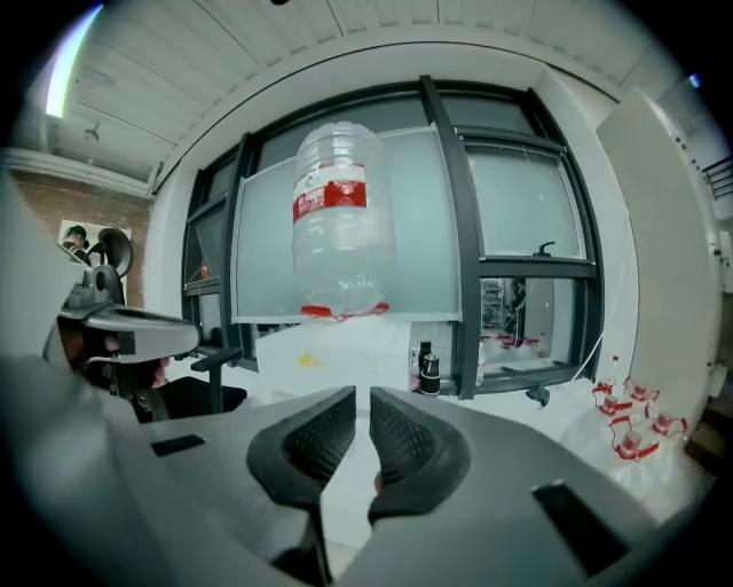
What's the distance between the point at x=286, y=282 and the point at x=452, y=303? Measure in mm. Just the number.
992
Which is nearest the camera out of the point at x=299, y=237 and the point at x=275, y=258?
point at x=299, y=237
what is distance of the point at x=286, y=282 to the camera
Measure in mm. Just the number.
1053
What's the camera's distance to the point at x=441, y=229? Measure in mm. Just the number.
820
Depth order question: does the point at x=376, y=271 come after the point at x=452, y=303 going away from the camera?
no
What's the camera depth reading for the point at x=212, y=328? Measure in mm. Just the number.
1472
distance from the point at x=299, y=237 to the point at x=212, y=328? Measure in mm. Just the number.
1963
